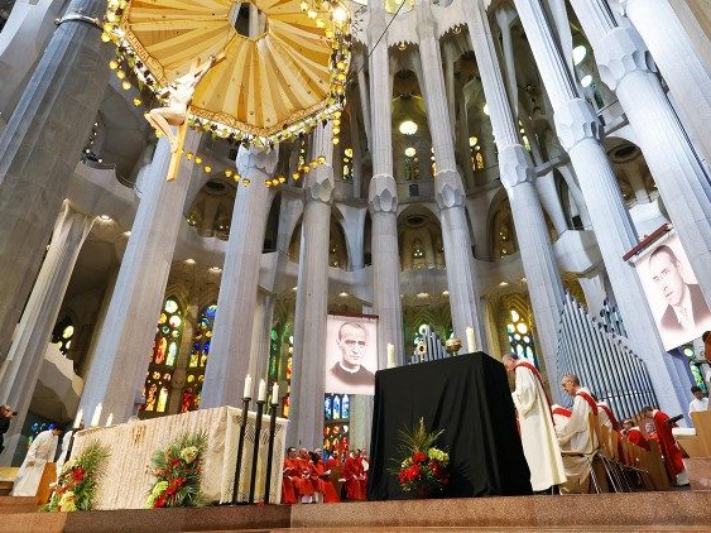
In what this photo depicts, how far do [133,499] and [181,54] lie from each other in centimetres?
592

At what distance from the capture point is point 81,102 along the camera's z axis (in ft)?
23.7

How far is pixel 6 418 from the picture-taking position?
7.09 m

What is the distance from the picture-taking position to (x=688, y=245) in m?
8.39

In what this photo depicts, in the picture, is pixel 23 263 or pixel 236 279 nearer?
pixel 23 263

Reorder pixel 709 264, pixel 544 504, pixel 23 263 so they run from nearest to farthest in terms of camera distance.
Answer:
pixel 544 504, pixel 23 263, pixel 709 264

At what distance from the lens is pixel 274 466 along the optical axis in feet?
15.0

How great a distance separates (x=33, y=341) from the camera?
13.3m

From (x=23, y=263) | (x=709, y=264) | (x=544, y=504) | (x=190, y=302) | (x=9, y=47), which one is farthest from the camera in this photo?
(x=190, y=302)

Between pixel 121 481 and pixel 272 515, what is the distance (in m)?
1.79

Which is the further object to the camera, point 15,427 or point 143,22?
point 15,427

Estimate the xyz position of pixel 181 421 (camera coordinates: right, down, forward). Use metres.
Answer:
(-1.56, 1.40, 4.19)

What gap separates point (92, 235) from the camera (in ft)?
55.1

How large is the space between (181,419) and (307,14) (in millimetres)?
5405

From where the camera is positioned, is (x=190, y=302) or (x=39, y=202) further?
(x=190, y=302)

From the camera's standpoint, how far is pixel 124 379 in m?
10.6

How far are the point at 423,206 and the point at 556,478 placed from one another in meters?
20.0

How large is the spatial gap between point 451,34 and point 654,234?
50.9ft

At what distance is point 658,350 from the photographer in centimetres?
1029

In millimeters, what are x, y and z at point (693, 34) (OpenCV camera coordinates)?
(3788, -2590, 4915)

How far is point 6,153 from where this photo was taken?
252 inches

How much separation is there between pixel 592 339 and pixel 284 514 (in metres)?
11.1

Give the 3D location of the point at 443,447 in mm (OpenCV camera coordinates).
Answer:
(727, 1478, 3685)
